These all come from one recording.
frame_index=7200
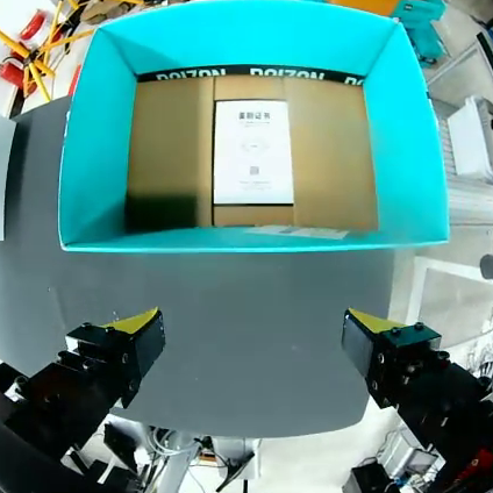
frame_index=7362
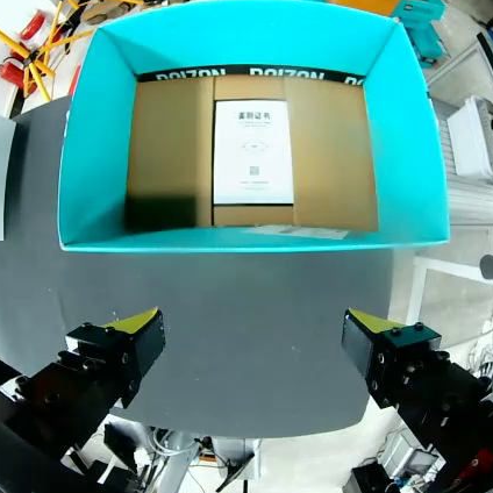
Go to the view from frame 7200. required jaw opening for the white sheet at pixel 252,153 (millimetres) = 112
